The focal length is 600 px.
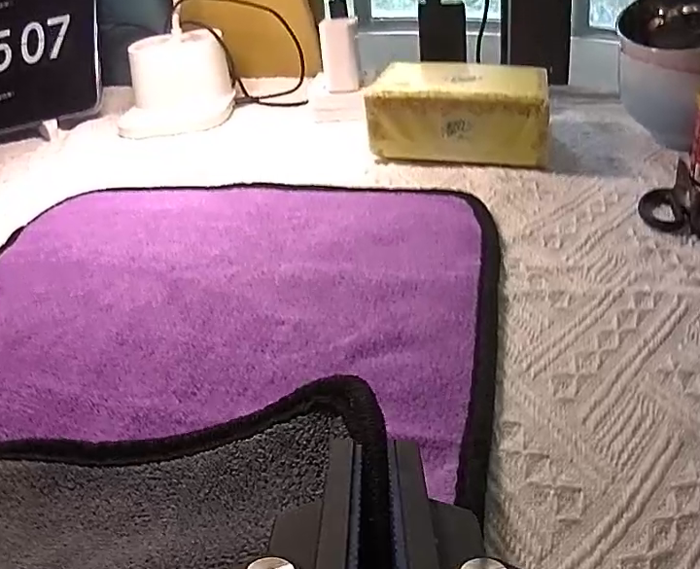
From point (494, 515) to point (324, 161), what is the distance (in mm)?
296

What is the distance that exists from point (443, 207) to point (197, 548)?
0.238m

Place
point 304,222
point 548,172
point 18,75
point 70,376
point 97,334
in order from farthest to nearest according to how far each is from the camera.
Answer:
point 18,75, point 548,172, point 304,222, point 97,334, point 70,376

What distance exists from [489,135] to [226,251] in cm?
18.4

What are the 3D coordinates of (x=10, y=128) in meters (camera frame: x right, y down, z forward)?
(-0.343, -0.158, 0.521)

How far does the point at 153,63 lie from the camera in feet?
1.646

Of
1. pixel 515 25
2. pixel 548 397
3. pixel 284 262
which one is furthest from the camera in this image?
pixel 515 25

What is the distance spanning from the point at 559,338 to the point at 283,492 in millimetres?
139

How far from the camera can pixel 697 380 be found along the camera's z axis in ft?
0.674

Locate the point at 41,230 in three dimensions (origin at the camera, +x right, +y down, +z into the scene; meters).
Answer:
(-0.203, -0.037, 0.357)

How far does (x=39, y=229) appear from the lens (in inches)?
14.05

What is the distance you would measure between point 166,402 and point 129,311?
7.0cm

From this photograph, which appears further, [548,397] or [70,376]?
[70,376]

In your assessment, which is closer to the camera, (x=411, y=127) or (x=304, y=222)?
(x=304, y=222)

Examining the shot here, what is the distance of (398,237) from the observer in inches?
12.13

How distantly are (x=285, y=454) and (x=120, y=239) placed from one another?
0.723 ft

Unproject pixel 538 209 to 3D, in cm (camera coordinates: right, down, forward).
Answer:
(10.8, -4.4, 33.3)

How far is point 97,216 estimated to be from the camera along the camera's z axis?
14.39 inches

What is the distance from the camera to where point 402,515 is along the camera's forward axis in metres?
0.092

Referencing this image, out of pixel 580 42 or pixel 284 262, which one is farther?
pixel 580 42

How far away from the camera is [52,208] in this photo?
0.384m

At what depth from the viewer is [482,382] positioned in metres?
0.217

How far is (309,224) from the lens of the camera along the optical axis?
0.329 meters
